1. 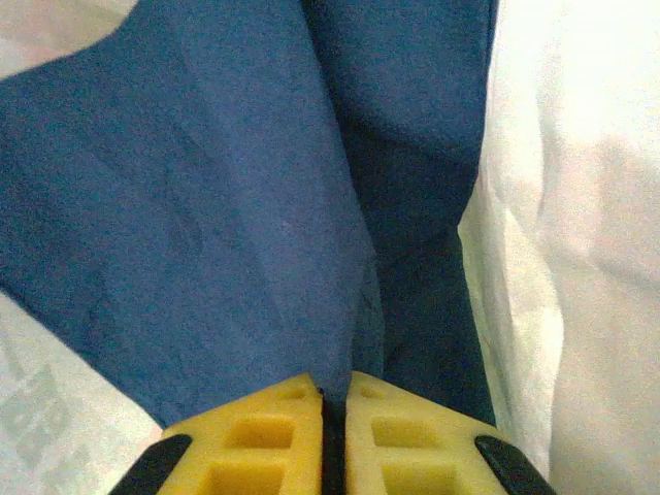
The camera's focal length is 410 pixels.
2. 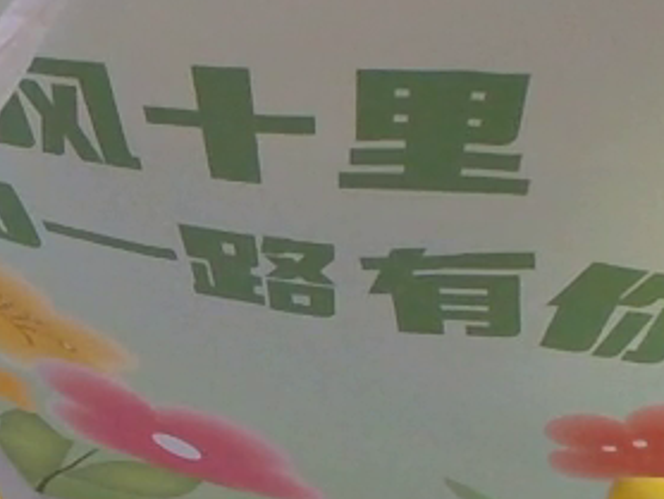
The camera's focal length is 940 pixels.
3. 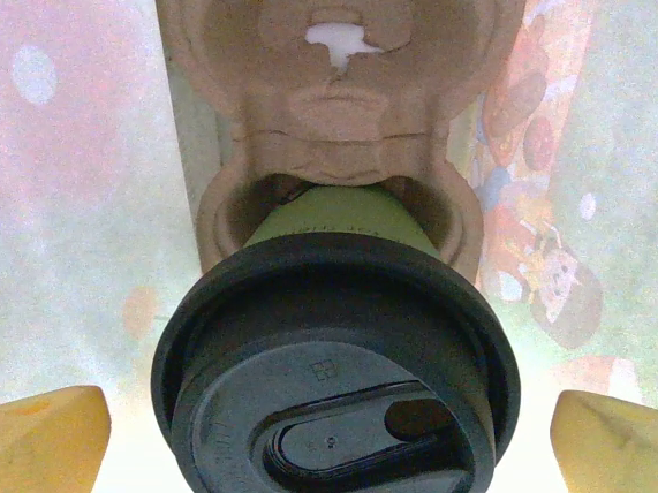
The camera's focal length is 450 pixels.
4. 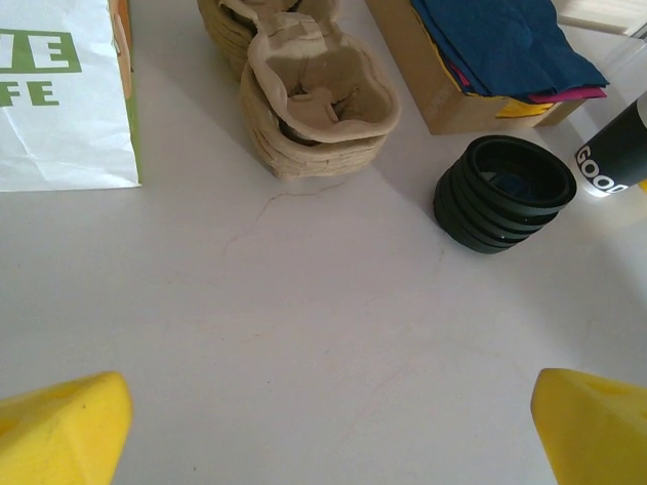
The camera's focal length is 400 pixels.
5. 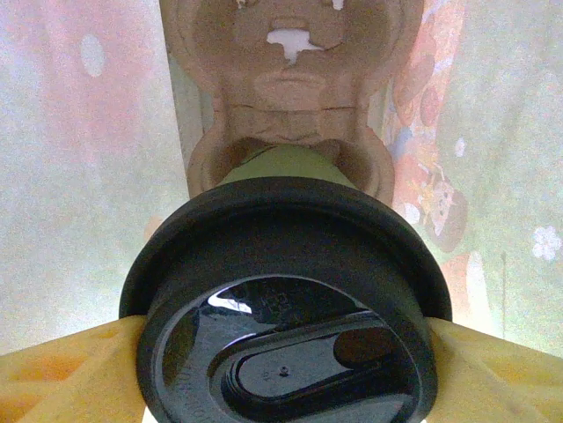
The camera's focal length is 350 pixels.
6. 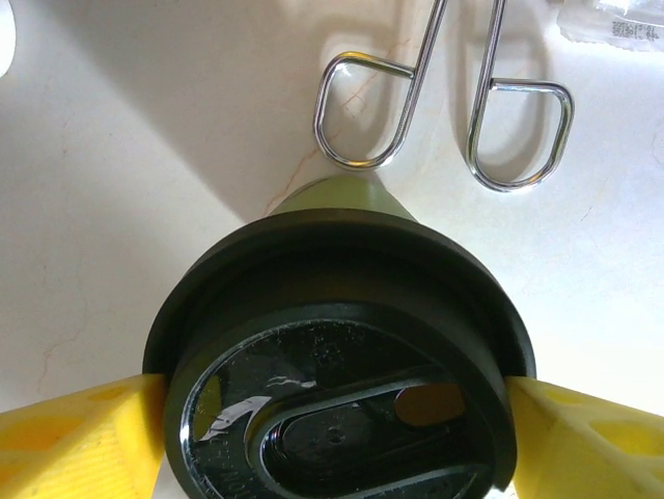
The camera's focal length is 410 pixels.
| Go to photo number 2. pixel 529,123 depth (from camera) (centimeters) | 8.9 |
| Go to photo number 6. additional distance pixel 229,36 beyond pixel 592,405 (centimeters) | 8.8 |
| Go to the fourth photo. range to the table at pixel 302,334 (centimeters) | 29.2 |
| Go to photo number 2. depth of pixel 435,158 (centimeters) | 9.6 |
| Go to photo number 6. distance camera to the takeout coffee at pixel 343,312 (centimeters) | 6.8 |
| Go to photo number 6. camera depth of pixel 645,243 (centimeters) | 19.0 |
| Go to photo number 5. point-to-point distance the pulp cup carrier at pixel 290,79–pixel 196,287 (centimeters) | 12.0 |
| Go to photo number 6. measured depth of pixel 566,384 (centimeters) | 22.2 |
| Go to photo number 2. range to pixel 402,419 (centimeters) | 15.5 |
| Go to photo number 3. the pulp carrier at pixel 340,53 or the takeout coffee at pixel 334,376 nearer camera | takeout coffee |
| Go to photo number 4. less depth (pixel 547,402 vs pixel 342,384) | pixel 547,402 |
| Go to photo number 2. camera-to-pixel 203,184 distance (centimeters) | 11.1 |
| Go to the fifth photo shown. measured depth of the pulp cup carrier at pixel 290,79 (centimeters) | 15.9 |
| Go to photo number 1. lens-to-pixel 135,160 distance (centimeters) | 12.5 |
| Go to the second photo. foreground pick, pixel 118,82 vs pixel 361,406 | pixel 118,82 |
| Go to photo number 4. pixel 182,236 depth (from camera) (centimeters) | 29.3 |
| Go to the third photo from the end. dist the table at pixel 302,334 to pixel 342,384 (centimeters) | 4.5 |
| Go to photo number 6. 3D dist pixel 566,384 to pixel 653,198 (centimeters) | 10.5 |
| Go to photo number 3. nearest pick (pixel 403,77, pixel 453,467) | pixel 453,467 |
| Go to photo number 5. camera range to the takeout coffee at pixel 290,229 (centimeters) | 7.3 |
